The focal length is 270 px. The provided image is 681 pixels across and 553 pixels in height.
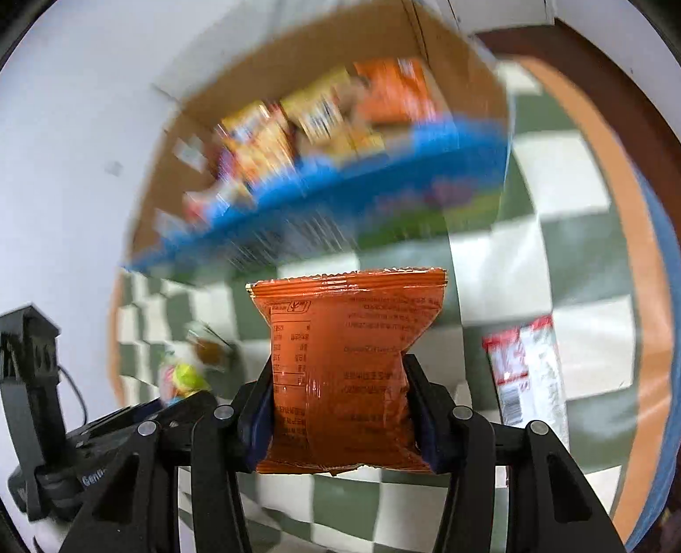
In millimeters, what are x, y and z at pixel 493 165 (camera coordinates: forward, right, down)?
(124, 83, -62)

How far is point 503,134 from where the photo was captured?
10.0 cm

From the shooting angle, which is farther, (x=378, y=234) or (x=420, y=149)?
(x=378, y=234)

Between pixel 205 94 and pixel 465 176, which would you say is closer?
pixel 465 176

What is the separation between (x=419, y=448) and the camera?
2.92 inches

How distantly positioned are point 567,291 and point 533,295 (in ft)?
0.11

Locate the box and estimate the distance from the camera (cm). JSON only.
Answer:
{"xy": [317, 123], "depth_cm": 25.6}

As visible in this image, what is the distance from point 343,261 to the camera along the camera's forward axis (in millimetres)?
256

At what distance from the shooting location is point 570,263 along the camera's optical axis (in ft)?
0.54

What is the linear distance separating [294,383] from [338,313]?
0.093ft

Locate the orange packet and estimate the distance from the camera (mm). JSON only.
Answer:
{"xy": [344, 370], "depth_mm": 85}

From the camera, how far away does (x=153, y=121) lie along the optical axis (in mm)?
1115

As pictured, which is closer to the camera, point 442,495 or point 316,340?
point 316,340

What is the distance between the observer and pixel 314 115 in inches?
10.29

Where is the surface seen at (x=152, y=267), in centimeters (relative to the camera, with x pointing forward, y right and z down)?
(23.4, -19.4, -1.1)

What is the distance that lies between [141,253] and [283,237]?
0.17 m

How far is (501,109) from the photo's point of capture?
0.394 feet

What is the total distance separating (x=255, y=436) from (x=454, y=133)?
141 mm

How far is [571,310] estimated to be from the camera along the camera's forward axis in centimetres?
16.1

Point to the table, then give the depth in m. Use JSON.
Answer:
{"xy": [564, 176], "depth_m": 0.169}
